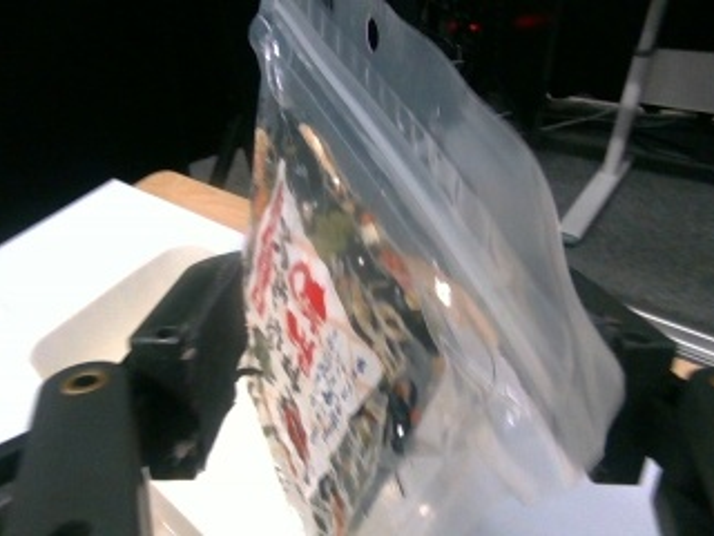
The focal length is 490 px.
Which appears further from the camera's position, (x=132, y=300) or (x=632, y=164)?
(x=632, y=164)

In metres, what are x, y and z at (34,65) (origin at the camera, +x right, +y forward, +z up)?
(-0.713, 1.021, 0.447)

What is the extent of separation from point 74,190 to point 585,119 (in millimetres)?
1703

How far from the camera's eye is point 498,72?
1.956 meters

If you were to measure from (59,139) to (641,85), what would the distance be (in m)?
1.541

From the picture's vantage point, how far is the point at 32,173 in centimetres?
108.7

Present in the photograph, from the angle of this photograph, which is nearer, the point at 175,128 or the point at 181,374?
the point at 181,374

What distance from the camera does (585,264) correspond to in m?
1.298

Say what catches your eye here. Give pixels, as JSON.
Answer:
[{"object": "bag", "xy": [380, 324]}]

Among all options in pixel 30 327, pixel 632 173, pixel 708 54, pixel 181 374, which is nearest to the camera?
pixel 181 374

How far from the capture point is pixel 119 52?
117.1 cm

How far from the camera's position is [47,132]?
1087 mm

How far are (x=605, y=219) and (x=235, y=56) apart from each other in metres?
1.157

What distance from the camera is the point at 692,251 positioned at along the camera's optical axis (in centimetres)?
130.6

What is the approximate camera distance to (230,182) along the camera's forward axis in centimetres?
165.0

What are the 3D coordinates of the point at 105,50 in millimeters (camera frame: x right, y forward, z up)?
(-614, 1141, 532)

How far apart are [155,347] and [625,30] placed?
6.814 ft

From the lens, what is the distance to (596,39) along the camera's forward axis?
1.769 m
